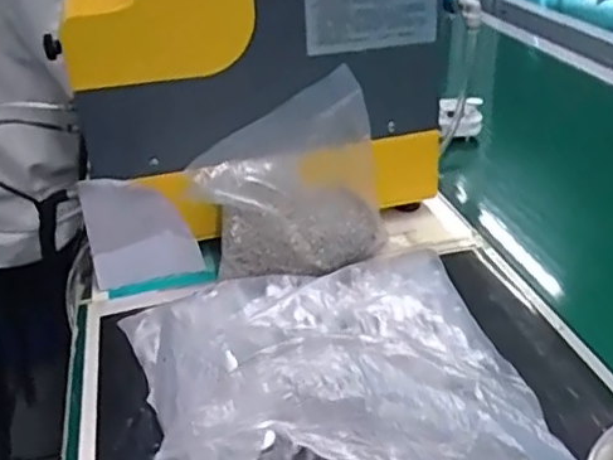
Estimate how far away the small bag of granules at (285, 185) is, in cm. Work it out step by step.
Edge pixels: (308, 85), (363, 260)
Actual size ≈ 15.9 cm
Size in the image = √((363 − 308)² + (260 − 85)²) = 183 px
Focal length ≈ 730 px
Distance from the camera = focal length × actual size / size in the image = 730 × 15.9 / 183 = 63.4 cm
